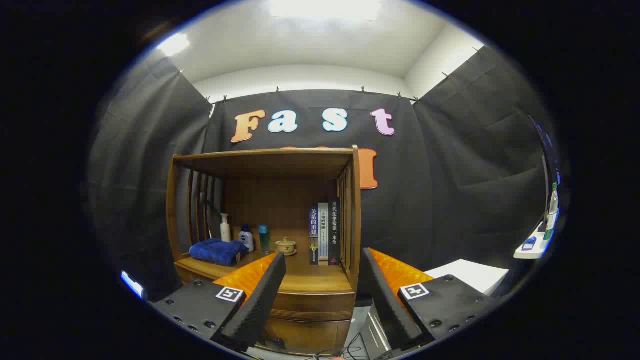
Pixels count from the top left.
[INFO] camera proximity pixel column 242, row 99 vs pixel column 298, row 84: pixel column 242, row 99
[INFO] nearer of the blue-capped bottle near column 246, row 238 and the countertop near column 310, row 281: the countertop
[INFO] measured distance the drawer near column 312, row 306 to pixel column 349, row 127: 49.0 inches
[INFO] the white pump bottle near column 225, row 228 depth from viewpoint: 25.5 inches
[INFO] real distance the white pump bottle near column 225, row 228 to the countertop near column 310, row 281: 19.4 inches
[INFO] measured distance the small lidded teacup near column 286, row 246 to the folded blue towel near column 217, row 251: 11.2 inches
[INFO] closest between the folded blue towel near column 217, row 251 and the drawer near column 312, row 306: the drawer
